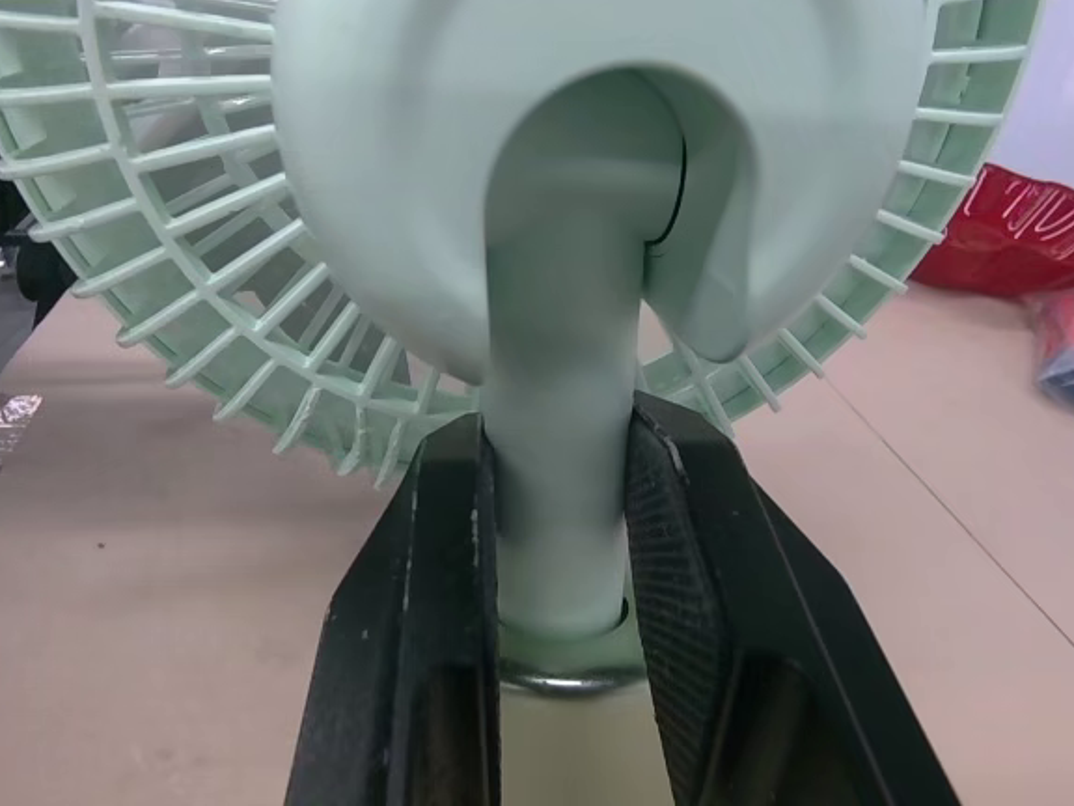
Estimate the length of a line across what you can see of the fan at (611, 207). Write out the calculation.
Actual size: about 12.4 cm
Opposite edges: (30, 207), (955, 207)
Size in pixels = 955 - 30 = 925 px
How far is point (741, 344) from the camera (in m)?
0.065
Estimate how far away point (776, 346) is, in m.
0.113
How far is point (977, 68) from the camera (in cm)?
9.7
